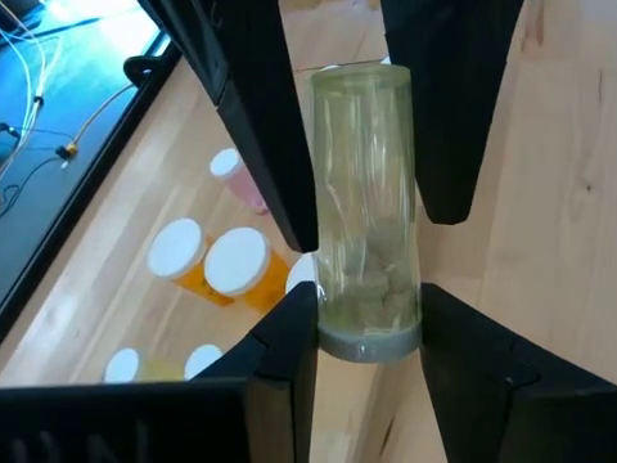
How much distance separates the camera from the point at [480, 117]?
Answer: 9.2 centimeters, roughly.
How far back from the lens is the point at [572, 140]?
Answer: It's about 32.7 centimeters away.
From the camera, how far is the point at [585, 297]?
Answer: It's 26.5 centimeters away.
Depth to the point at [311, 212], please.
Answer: 8.9 centimeters.
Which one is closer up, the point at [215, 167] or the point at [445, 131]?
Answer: The point at [445, 131].
